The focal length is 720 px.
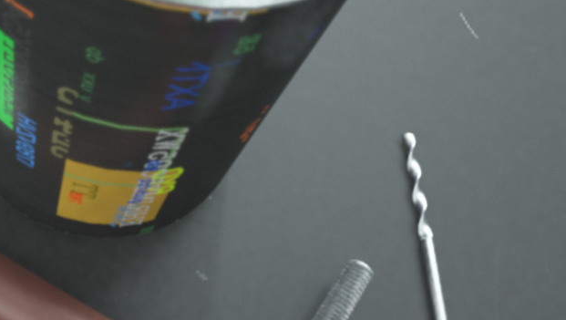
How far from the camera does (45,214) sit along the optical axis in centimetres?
17.0

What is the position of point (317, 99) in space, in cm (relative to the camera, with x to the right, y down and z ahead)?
(1.1, -1.9, 22.4)

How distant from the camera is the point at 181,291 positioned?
0.186 m

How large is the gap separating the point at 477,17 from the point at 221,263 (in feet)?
0.442

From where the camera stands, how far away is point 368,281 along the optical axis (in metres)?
0.192

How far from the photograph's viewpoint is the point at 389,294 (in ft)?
0.674

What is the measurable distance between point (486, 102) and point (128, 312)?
0.138 metres

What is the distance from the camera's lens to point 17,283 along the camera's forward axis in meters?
0.160

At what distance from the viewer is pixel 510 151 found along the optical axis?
0.790 feet

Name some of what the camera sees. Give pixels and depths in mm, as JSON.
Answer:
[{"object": "can", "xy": [130, 56], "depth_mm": 103}]

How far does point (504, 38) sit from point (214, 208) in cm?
12.9

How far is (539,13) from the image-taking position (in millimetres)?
272

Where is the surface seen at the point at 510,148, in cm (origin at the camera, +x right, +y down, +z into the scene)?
(7.5, -0.4, 24.1)

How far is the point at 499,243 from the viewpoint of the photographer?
0.225 meters
